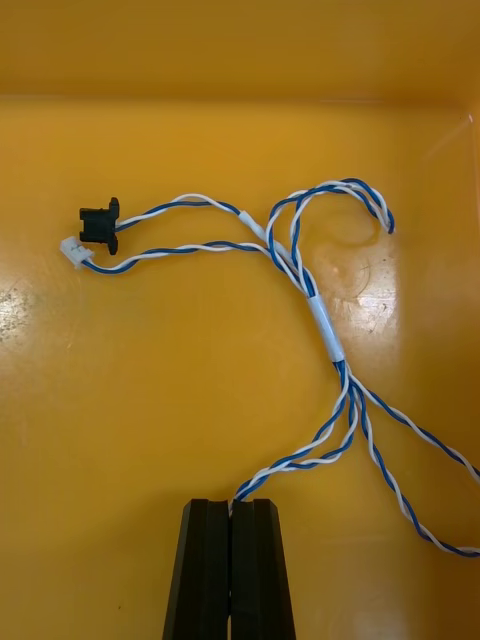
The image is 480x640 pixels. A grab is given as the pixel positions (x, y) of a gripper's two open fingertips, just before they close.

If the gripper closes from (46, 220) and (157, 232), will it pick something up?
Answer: Yes

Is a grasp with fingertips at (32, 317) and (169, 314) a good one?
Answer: No

